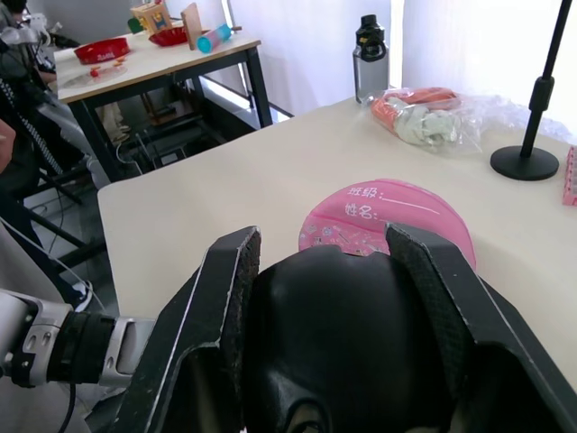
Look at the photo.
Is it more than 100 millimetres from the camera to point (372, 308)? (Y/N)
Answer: N
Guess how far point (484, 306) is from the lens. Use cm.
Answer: 6.0 centimetres
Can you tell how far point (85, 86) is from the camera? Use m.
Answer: 1.267 metres
